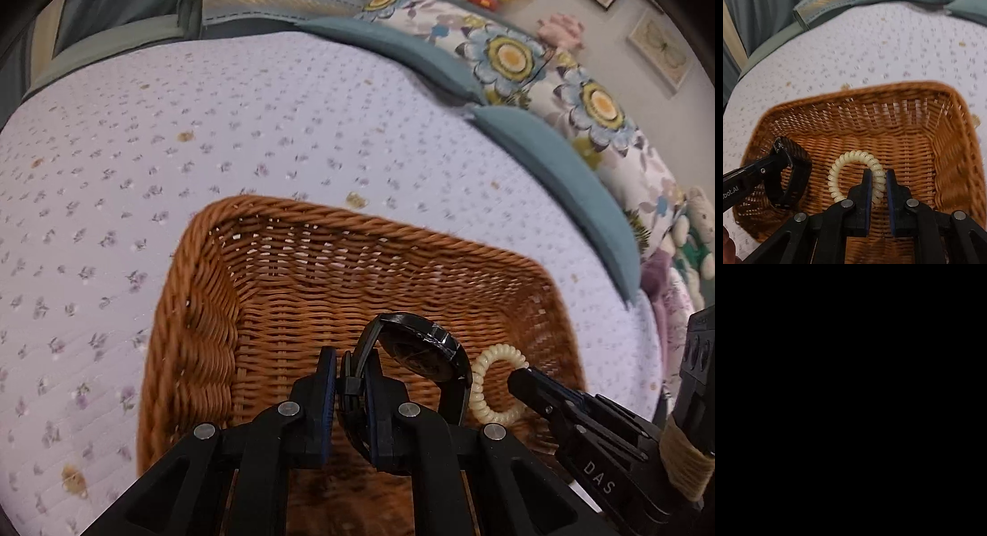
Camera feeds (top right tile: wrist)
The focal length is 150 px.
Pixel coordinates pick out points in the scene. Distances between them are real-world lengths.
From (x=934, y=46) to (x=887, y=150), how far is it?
0.302m

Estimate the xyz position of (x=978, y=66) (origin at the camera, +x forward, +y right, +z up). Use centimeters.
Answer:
(21.8, 24.8, 14.1)

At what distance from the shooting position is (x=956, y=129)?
11.4cm

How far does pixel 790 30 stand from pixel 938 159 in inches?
65.33

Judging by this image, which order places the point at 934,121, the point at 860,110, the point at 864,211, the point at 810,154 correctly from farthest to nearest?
the point at 810,154 > the point at 860,110 > the point at 934,121 > the point at 864,211

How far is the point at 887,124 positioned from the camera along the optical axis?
181 mm

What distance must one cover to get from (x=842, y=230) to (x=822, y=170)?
0.134m

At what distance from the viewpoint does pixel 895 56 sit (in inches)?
11.90

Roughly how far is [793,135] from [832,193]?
0.149 meters

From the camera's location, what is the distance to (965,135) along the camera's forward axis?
0.100 metres

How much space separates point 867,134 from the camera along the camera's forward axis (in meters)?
0.197

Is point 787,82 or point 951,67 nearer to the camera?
point 951,67

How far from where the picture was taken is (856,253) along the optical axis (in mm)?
115

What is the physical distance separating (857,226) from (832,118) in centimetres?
15.3

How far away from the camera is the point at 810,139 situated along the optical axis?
0.231 metres

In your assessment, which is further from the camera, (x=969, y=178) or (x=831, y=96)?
(x=831, y=96)

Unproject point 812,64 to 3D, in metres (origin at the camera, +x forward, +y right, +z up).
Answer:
(0.405, -0.128, 0.195)

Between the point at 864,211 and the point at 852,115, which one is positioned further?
the point at 852,115

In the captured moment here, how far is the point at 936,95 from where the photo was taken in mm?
138

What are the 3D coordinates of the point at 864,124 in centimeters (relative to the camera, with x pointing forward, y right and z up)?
(19.1, 1.1, 1.0)

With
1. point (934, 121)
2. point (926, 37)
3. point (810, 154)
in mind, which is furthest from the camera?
point (926, 37)

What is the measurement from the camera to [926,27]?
358mm

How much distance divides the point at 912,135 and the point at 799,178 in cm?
13.7
